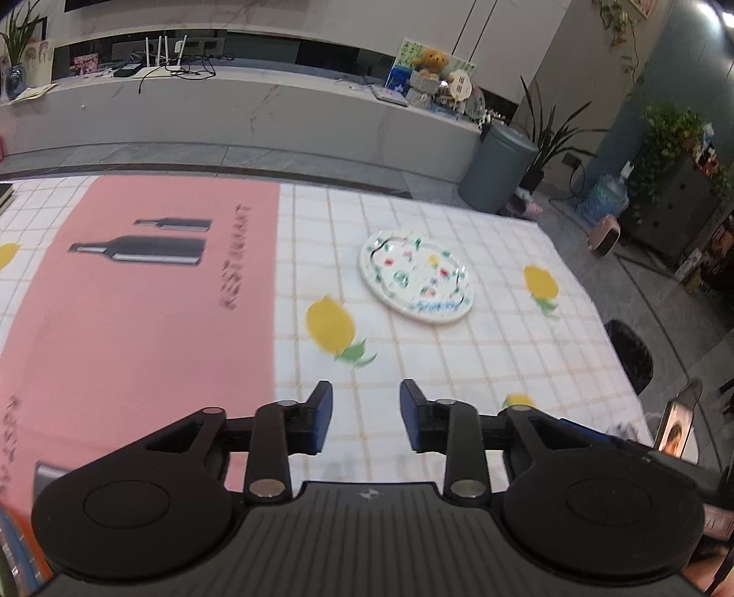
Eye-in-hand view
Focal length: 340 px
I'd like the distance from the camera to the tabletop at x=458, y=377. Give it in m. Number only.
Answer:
0.332
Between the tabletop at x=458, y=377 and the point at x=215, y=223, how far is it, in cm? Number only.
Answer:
32.1
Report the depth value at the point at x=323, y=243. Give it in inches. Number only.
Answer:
15.7
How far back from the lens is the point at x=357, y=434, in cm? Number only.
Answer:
26.4
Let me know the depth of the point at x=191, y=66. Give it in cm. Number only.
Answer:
104.1
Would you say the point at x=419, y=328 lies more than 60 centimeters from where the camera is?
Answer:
No.
